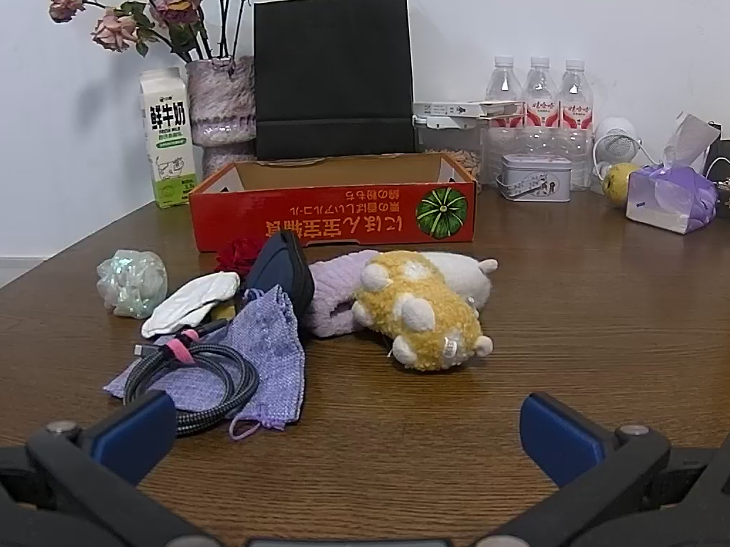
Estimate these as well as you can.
(1) Check this for me: is the yellow plush toy seen at x=405, y=299 narrower than 2 cm?
Solution: no
(2) For reaching the yellow plush toy seen at x=405, y=299, does the red cardboard box seen at x=401, y=196 go up or down in the picture?
Solution: down
(3) In camera depth, does carrying the yellow plush toy seen at x=405, y=299 to the red cardboard box seen at x=401, y=196 take it farther from the lens or closer to the lens?
Solution: farther
